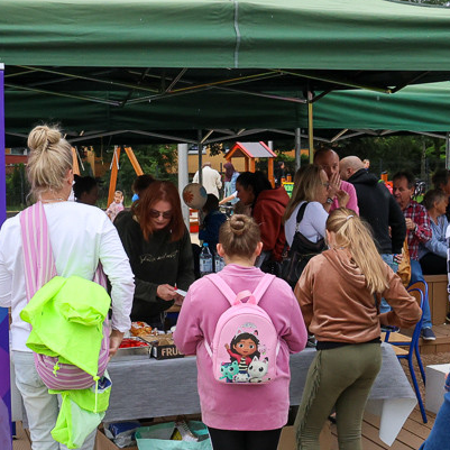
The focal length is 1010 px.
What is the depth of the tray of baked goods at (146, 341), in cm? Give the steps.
Edge pixels: (119, 349), (184, 354)
Actual size ≈ 34.4 cm
Size in the image = sqrt((184 - 119)^2 + (354 - 349)^2) = 65 px
Distance from the camera = focal length * actual size / size in the image = 1010 * 34.4 / 65 = 534.5 cm
